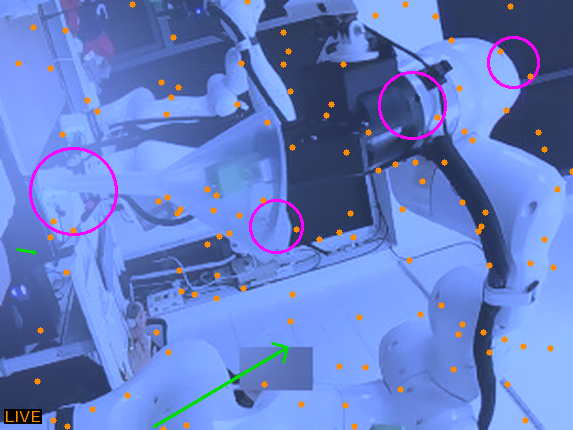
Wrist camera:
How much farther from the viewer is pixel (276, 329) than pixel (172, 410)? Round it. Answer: 12 feet more distance.
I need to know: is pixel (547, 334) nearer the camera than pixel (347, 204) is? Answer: Yes.
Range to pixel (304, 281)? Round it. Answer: Somewhere near 17 feet.
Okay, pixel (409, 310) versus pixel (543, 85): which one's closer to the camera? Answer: Should be pixel (409, 310).
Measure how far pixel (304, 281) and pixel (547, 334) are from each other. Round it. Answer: I'd say 6 feet.
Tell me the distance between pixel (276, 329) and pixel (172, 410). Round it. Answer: Straight line: 12 feet.
